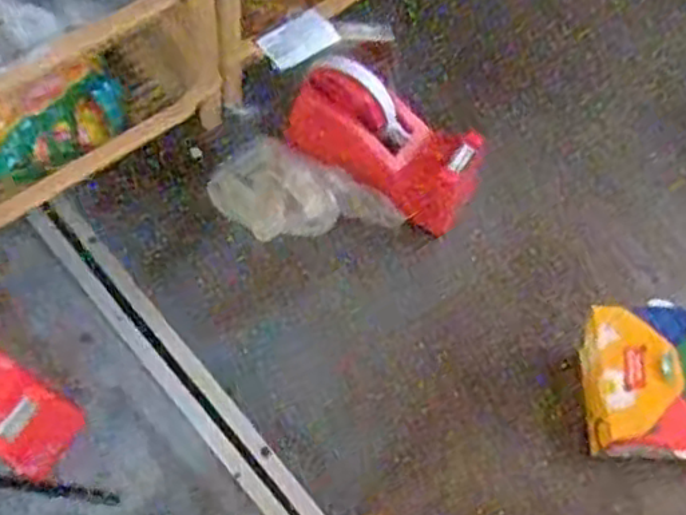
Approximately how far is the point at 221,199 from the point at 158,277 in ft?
0.28

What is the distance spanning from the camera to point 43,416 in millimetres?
615

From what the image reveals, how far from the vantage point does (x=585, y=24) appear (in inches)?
33.27

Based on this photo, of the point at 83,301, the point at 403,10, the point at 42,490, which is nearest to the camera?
the point at 42,490

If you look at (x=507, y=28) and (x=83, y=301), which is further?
(x=507, y=28)

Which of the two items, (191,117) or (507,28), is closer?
(191,117)

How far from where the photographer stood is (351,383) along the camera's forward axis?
658 millimetres

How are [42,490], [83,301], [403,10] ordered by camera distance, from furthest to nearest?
[403,10] → [83,301] → [42,490]

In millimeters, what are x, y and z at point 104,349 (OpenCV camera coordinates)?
(-185, 72, 654)

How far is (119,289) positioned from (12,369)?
112 mm

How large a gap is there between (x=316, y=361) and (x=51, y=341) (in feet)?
0.67

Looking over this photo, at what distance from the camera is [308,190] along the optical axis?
2.266ft

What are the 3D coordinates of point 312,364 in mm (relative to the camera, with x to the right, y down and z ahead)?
(-24, 83, 658)

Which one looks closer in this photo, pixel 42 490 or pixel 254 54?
pixel 42 490

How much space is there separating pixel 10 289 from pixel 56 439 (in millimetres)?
129

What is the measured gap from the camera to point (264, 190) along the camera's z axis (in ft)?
2.31

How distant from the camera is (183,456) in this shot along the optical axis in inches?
24.85

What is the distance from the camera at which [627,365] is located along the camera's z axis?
0.60 m

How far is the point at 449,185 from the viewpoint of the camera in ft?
2.29

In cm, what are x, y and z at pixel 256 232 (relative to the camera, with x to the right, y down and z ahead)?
(-7.1, -2.1, 69.3)

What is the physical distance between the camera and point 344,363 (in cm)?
66.2

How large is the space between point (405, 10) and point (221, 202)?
0.897ft

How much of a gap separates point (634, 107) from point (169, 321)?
1.564 ft
